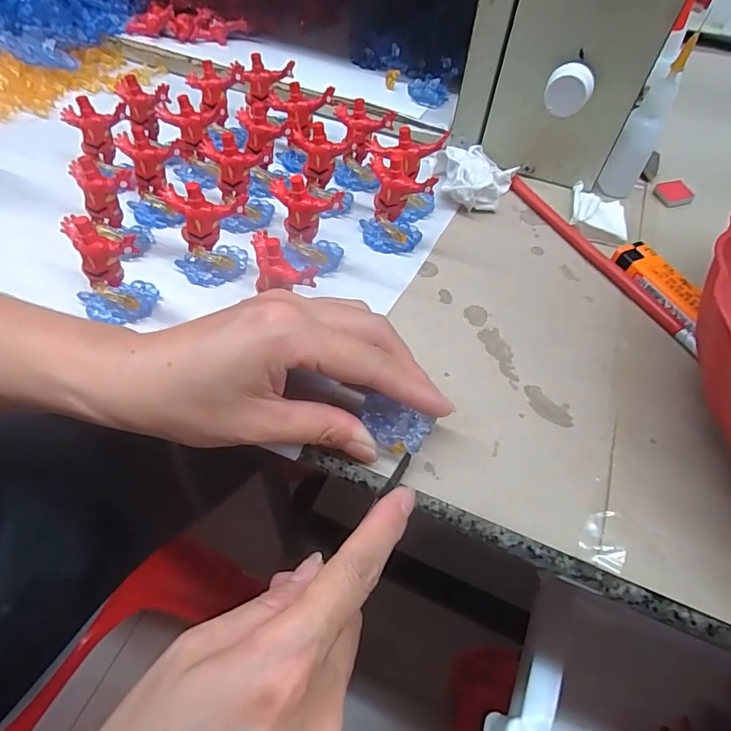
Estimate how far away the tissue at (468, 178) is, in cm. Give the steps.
Edges: (423, 159), (499, 201)
Real span ≈ 5.8 cm
Apparent span = √((499 − 423)² + (201 − 159)²) = 87 px
Focal length ≈ 470 px
Distance = focal length × real span ÷ apparent span = 470 × 5.8 ÷ 87 = 31.3 cm
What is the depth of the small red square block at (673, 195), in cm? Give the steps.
Edges: (654, 196), (692, 191)
Real span ≈ 2.7 cm
Apparent span = √((692 − 654)² + (196 − 191)²) = 38 px
Distance = focal length × real span ÷ apparent span = 470 × 2.7 ÷ 38 = 33.4 cm
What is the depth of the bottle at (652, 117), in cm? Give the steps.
Edges: (694, 33), (609, 199)
Real span ≈ 11.6 cm
Apparent span = √((694 − 609)² + (199 − 33)²) = 186 px
Distance = focal length × real span ÷ apparent span = 470 × 11.6 ÷ 186 = 29.3 cm
